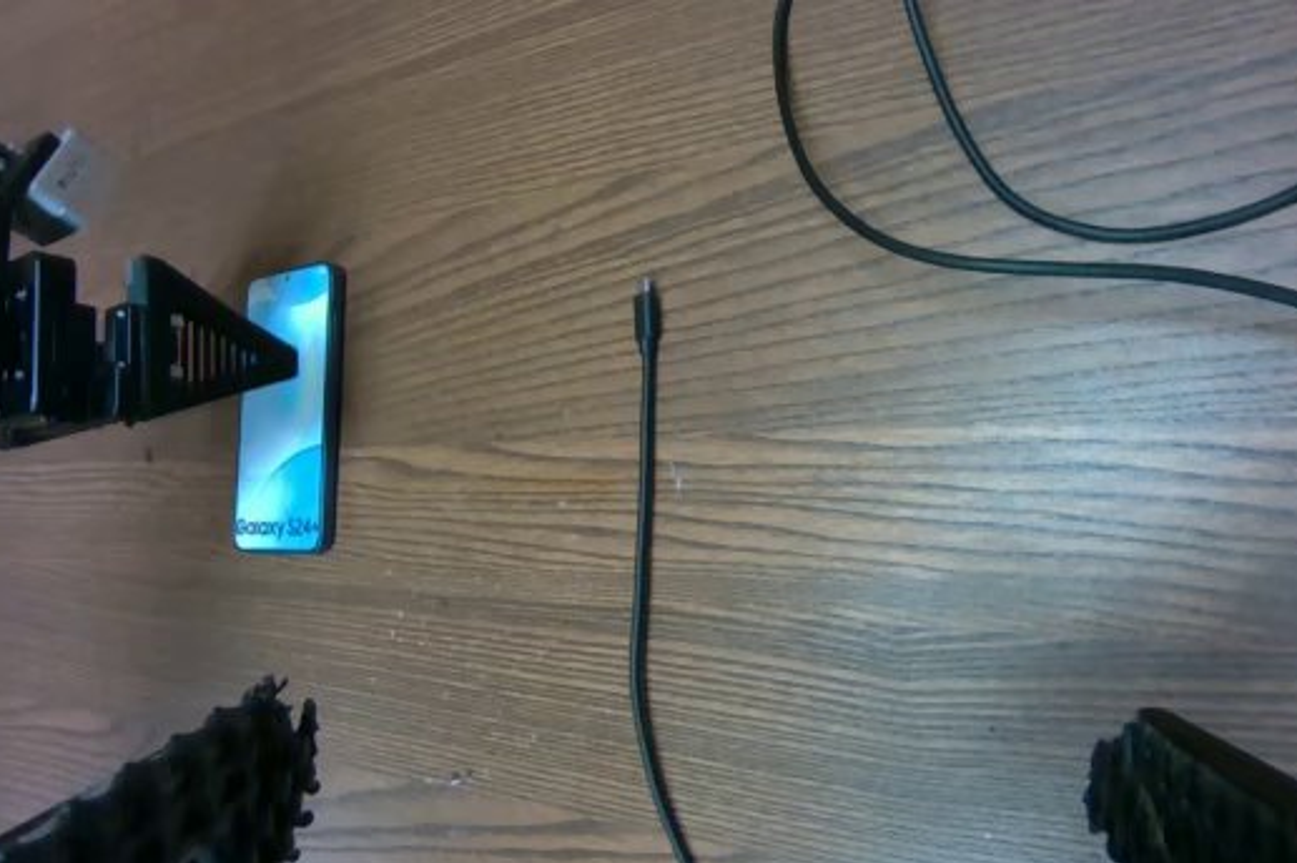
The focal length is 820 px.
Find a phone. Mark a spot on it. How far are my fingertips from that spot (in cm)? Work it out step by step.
Where the fingertips would meet: pixel (723, 746), depth ≈ 9.5 cm
Phone: pixel (299, 297), depth ≈ 44.8 cm
Ahead = object depth - fingertip depth = 44.8 - 9.5 = 35.3 cm
Right of the fingertips ≈ -23.5 cm
Down from the fingertips ≈ -11.8 cm
Total distance = √(ahead² + right² + down²) = √(35.3² + (-23.5)² + (-11.8)²) = 44.0 cm
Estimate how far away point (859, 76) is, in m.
0.324
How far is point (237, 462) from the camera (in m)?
0.476
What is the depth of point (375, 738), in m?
0.409
